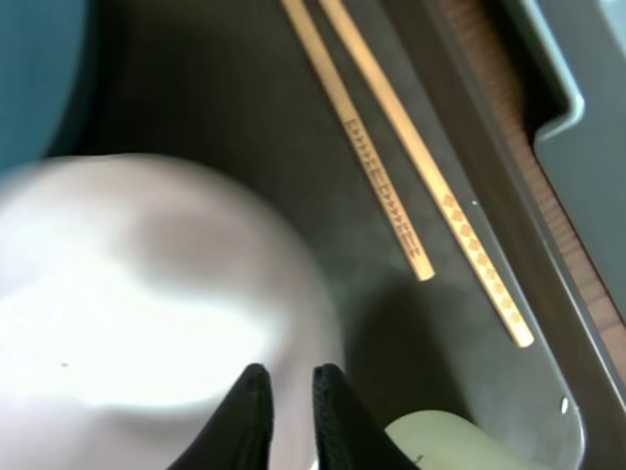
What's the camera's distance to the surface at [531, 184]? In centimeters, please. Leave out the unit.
18.7
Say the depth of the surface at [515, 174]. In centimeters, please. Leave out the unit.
18.2
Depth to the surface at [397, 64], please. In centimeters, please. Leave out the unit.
18.2
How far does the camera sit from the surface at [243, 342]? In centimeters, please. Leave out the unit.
16.6
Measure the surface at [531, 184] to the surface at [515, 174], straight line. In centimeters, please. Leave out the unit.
1.0
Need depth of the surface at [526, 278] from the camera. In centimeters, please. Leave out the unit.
18.6
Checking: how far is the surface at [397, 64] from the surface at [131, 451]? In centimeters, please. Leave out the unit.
19.2
